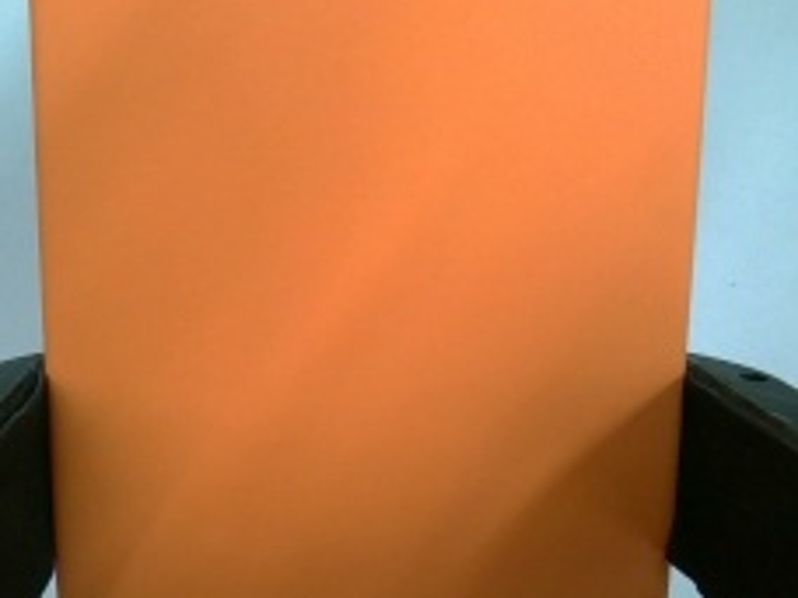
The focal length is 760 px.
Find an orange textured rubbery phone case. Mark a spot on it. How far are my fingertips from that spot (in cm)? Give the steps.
Where the fingertips would meet: at (380, 442), depth ≈ 11.2 cm
Orange textured rubbery phone case: at (369, 162), depth ≈ 7.7 cm
Forward = object depth - fingertip depth = 7.7 - 11.2 = -3.5 cm
Right of the fingertips ≈ -0.4 cm
Down from the fingertips ≈ -3.1 cm
Straight-line distance = √(forward² + right² + down²) = √((-3.5)² + (-0.4)² + (-3.1)²) = 4.7 cm
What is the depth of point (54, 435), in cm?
8.2
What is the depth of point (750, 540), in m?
0.074
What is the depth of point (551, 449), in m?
0.082
